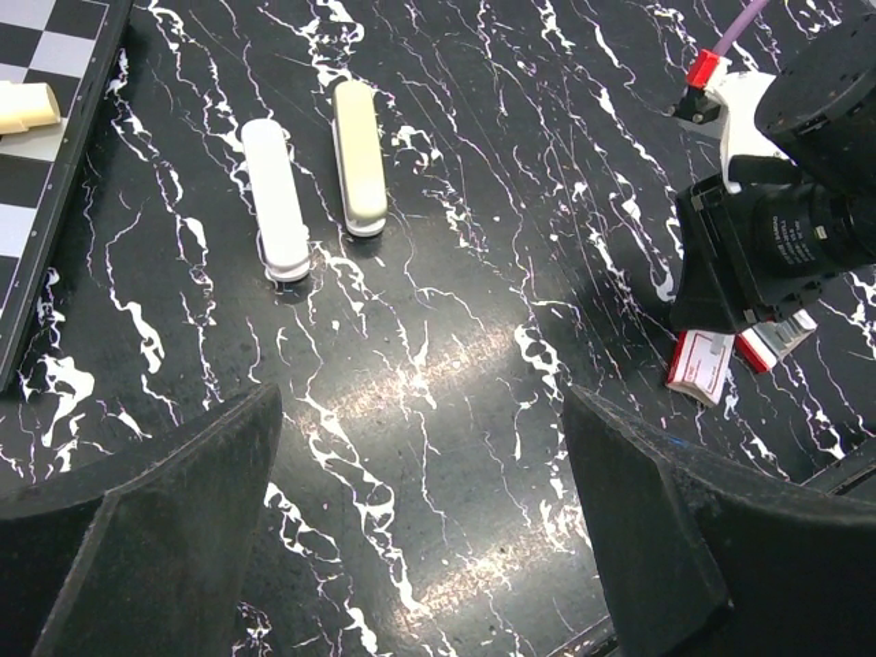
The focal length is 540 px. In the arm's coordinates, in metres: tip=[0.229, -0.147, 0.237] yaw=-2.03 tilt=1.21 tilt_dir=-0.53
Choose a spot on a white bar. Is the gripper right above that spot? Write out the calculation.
White bar: at (284, 232)
Spot straight below the gripper: (362, 468)
Error right in the image ≈ -0.062 m
Error up in the image ≈ 0.147 m
Image right, in the arm's axes = (cos(yaw), sin(yaw)) = (cos(-2.03), sin(-2.03)) = (-0.443, -0.896)
Image up, in the arm's axes = (-sin(yaw), cos(yaw)) = (0.896, -0.443)
Move = error right × image right + error up × image up = -0.062 × (-0.443, -0.896) + 0.147 × (0.896, -0.443) = (0.159, -0.010) m
Target = tip + move = (0.229, -0.147) + (0.159, -0.010) = (0.388, -0.157) m
Distance to move = √(0.159² + (-0.010)²) = 0.159 m
Lined up (within 0.02 m)? 0.159 ≥ 0.02, so no
